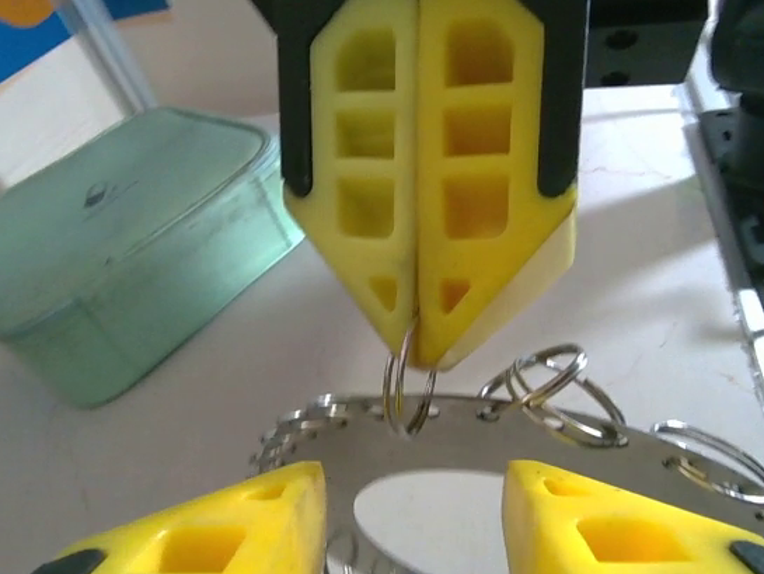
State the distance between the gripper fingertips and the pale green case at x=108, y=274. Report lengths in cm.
34.2 centimetres

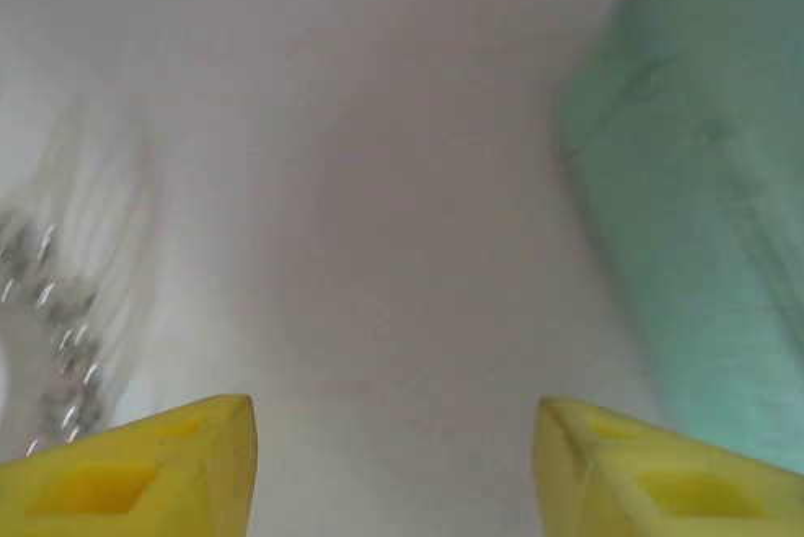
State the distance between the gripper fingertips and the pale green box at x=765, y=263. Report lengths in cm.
16.5 centimetres

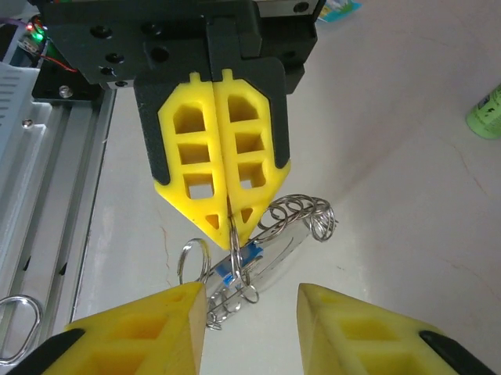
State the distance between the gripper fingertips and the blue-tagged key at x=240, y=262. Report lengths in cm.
2.5 centimetres

